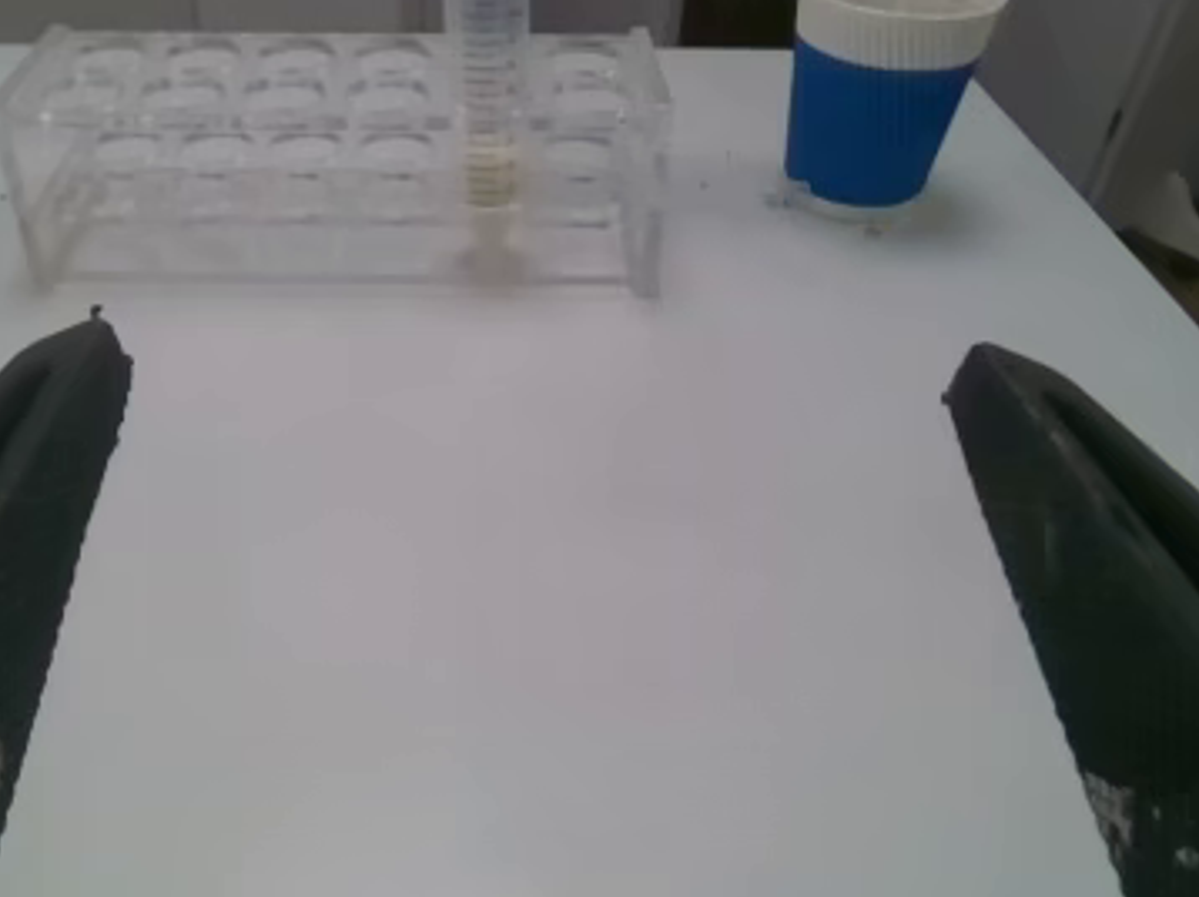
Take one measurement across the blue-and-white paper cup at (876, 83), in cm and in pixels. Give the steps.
Real size ≈ 6.2 cm
Opposite edges: (794, 78), (961, 90)
Size in the image = √((961 − 794)² + (90 − 78)²) = 167 px
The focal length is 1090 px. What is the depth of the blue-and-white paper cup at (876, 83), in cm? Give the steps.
Distance from the camera = focal length × real size / size in the image = 1090 × 6.2 / 167 = 40.5 cm
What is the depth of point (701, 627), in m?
0.29
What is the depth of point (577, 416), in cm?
35.8
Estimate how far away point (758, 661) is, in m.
0.28
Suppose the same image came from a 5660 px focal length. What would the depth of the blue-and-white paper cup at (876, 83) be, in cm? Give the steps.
Distance from the camera = focal length × real size / size in the image = 5660 × 6.2 / 167 = 210.1 cm
